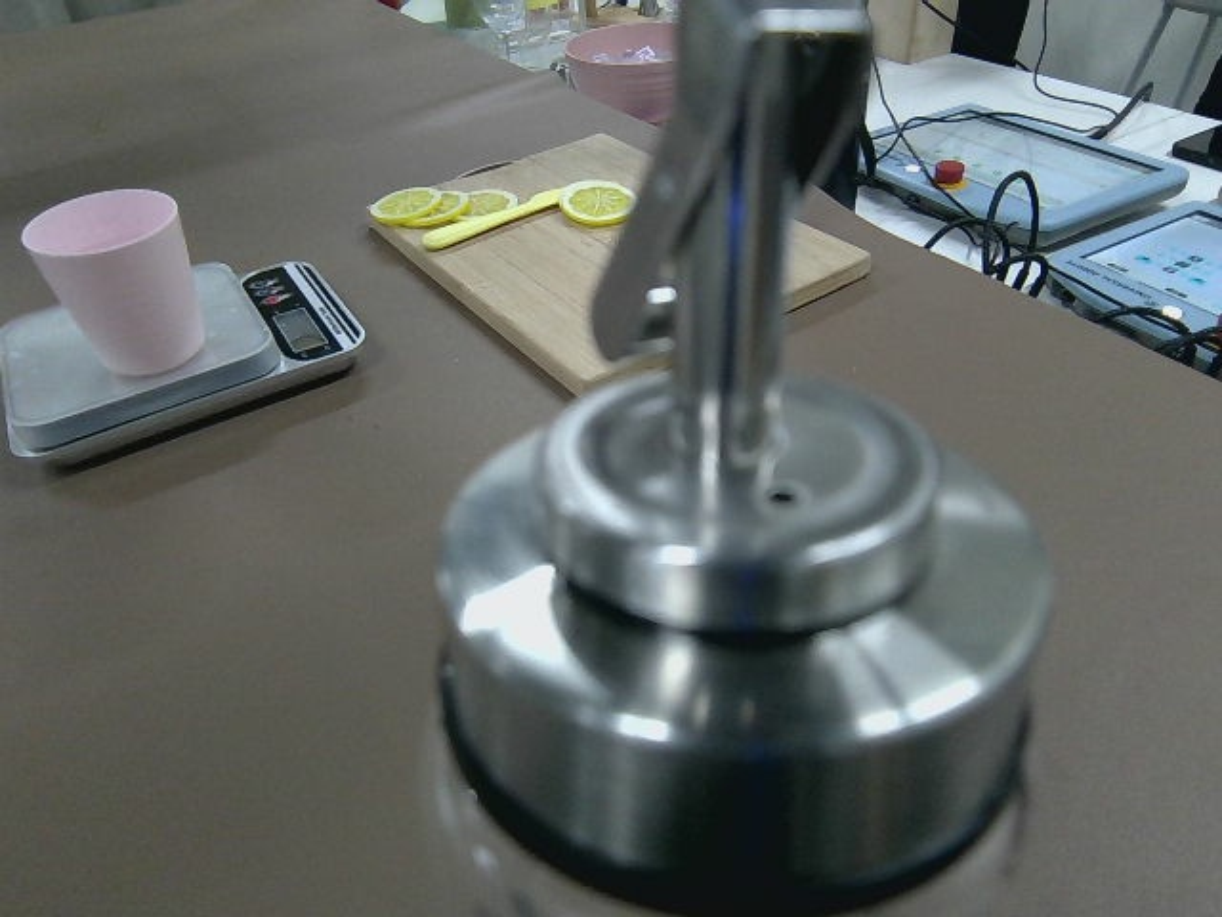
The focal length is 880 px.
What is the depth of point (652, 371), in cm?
52.3
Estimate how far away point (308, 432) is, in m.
0.513
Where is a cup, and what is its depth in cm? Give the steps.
Position in the image: (146, 325)
Edges: (92, 194), (137, 375)
Size in pixels = √((137 − 92)² + (375 − 194)²) = 187 px
Actual size ≈ 10.4 cm
Distance = focal length × actual size / size in pixels = 880 × 10.4 / 187 = 48.9 cm
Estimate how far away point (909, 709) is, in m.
0.158
